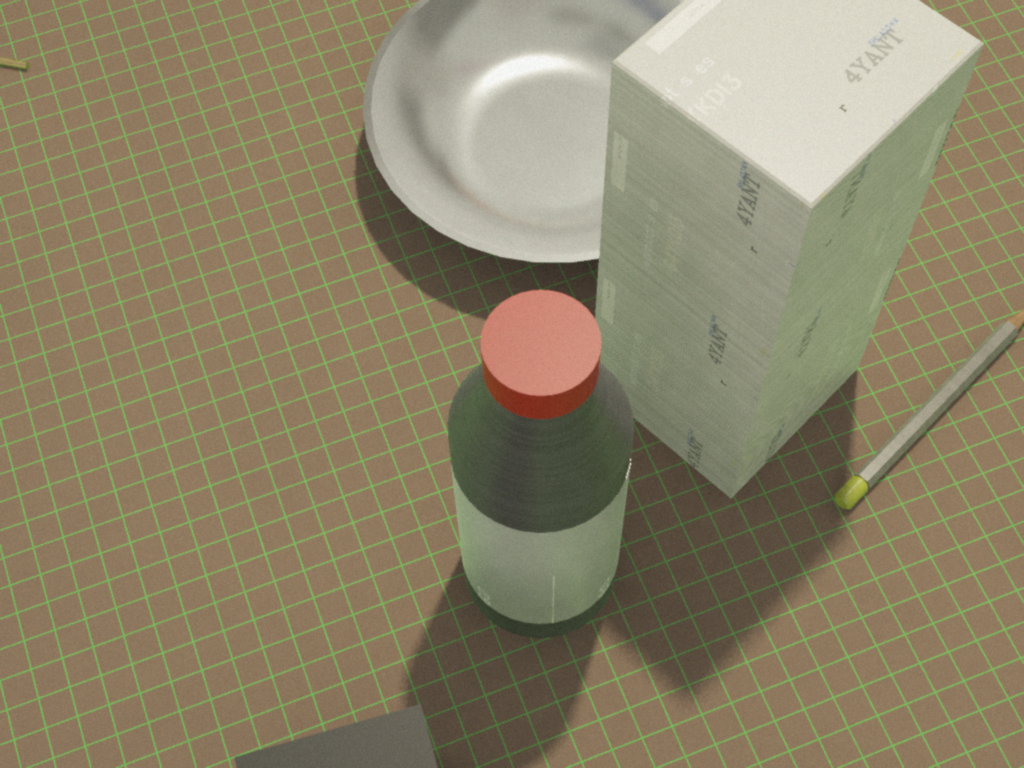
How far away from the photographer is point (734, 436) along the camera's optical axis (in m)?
0.497

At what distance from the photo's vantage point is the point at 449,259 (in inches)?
22.85

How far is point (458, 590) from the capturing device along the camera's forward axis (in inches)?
20.48

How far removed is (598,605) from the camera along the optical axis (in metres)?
0.508

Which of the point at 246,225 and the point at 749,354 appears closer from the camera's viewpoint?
the point at 749,354

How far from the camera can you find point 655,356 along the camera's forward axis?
0.500 meters

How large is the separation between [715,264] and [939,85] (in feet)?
0.251

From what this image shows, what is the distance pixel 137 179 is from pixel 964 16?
336 millimetres

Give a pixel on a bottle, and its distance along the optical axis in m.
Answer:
(540, 467), 0.406 m

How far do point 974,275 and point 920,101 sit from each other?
0.650 feet

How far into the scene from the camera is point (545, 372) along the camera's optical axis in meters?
0.383

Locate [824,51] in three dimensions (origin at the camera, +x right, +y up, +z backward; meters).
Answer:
(0.080, 0.085, -0.397)

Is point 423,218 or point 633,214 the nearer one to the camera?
point 633,214

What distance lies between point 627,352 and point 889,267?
0.088 m

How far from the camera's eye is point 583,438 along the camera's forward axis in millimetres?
405

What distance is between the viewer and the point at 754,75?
39.4cm

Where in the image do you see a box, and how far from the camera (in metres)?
(763, 208), 0.392 metres

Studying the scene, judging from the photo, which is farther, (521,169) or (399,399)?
(521,169)

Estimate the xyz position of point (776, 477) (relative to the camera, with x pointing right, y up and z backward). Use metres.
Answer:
(0.091, -0.032, -0.537)
